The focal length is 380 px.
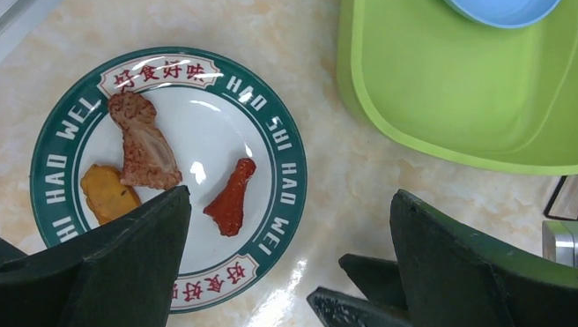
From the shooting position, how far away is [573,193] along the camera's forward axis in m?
0.436

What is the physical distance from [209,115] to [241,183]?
6.1cm

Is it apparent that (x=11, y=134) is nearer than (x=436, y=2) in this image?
Yes

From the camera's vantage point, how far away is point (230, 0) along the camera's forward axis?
0.316 metres

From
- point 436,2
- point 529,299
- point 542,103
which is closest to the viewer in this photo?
point 529,299

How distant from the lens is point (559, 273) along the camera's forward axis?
73 millimetres

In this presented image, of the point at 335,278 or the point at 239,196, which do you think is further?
the point at 335,278

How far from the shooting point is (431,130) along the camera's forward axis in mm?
375

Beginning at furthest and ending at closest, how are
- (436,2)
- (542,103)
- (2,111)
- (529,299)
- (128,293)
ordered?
1. (542,103)
2. (436,2)
3. (2,111)
4. (128,293)
5. (529,299)

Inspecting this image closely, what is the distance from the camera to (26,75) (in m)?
0.274

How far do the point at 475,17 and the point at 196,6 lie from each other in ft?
0.847

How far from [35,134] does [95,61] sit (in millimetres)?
70

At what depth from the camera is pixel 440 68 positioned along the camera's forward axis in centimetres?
37.9

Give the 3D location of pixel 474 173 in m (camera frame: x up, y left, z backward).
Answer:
(-0.010, -0.193, -0.396)

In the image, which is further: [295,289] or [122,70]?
[295,289]

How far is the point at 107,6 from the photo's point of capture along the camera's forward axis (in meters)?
0.289

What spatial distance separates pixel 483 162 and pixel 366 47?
0.476ft

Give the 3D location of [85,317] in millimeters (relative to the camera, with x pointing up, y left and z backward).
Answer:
(-30, 40, -75)

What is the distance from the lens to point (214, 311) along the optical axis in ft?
1.048

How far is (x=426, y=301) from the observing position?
11.2cm

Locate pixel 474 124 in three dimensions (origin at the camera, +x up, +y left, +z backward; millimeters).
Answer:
(40, -192, -393)

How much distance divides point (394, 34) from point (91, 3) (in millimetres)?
265
